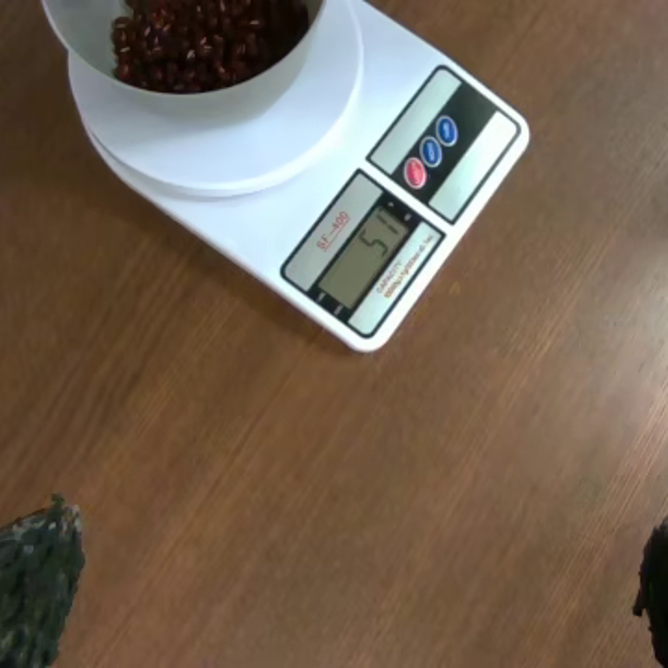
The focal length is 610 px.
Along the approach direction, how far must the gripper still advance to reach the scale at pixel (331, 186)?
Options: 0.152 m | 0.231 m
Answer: 0.231 m
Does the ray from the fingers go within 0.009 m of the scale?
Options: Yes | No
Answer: No
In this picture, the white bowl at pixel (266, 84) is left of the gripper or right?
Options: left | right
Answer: left
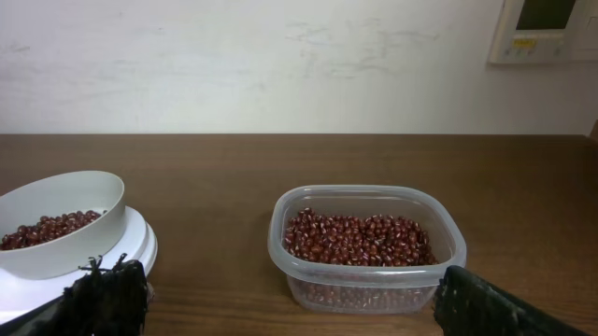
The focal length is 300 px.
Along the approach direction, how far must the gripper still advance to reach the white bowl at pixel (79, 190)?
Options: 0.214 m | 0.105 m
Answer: 0.214 m
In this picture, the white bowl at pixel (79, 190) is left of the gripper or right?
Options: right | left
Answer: left
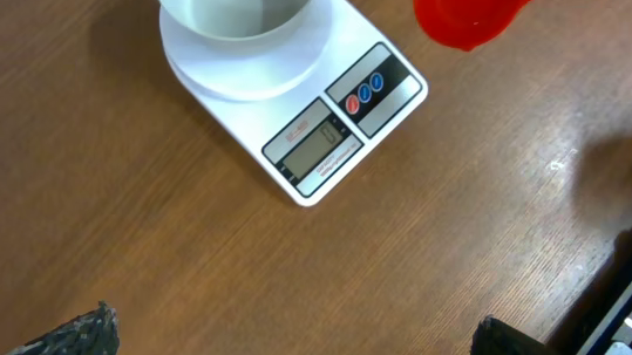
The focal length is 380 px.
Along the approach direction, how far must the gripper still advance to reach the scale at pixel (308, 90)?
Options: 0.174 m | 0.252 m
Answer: 0.252 m
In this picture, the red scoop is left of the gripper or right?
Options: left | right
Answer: right
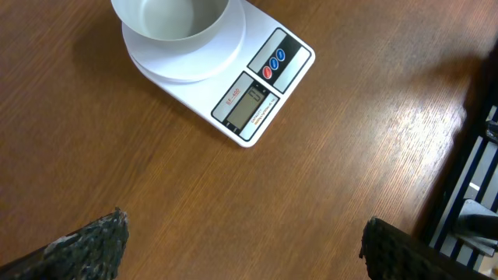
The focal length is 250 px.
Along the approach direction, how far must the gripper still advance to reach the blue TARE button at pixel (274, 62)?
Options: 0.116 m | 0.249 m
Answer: 0.249 m
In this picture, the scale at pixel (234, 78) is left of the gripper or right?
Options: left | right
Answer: left
